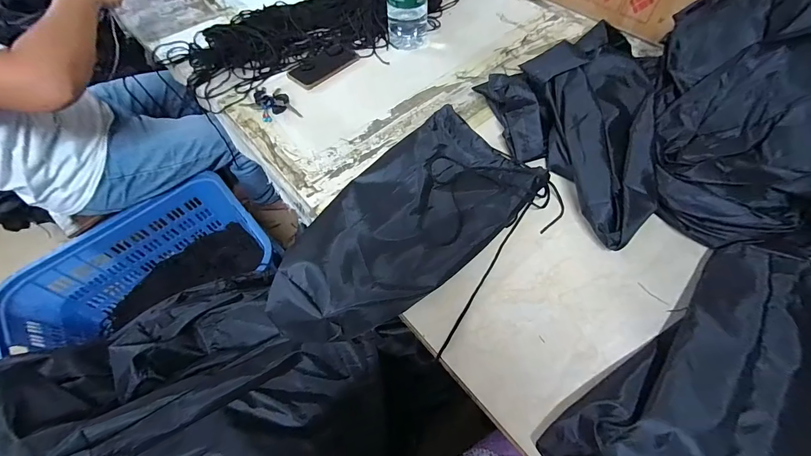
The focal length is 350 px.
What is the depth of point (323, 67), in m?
0.77
